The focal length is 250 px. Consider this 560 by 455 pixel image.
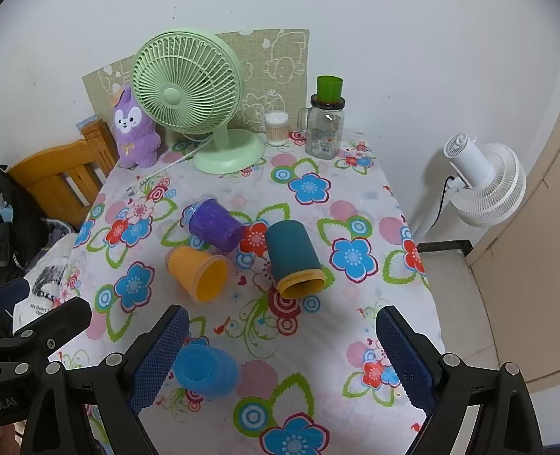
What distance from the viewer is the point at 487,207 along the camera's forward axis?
48.4cm

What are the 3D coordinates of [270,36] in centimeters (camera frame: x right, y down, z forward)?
(-2.2, -43.5, 43.0)

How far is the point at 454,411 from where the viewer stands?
0.133 ft

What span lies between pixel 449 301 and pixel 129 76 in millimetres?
1626

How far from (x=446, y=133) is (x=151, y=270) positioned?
0.889 m

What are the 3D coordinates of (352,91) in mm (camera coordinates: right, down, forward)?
(187, -355, 547)

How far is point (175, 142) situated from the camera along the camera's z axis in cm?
62.7

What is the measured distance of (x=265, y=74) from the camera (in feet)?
1.665

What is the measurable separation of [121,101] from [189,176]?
0.948 ft

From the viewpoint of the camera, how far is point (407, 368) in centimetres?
7.3

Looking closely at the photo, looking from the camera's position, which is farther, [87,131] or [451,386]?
[87,131]

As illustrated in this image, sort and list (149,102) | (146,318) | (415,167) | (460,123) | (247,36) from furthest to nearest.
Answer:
(415,167), (460,123), (247,36), (149,102), (146,318)

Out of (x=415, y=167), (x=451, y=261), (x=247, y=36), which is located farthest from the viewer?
(x=451, y=261)

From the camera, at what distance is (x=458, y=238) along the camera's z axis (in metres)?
1.141

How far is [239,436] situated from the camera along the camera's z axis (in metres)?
0.221

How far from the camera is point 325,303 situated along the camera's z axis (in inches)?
13.24

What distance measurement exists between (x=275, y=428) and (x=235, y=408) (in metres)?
0.057

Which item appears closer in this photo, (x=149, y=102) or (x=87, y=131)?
(x=149, y=102)

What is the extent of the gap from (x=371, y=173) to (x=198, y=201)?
0.376 m

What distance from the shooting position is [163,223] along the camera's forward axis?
1.443 ft

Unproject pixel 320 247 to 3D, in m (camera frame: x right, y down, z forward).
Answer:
(0.066, 0.032, 0.397)

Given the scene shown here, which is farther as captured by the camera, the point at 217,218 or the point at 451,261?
the point at 451,261

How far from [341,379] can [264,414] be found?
0.361 ft
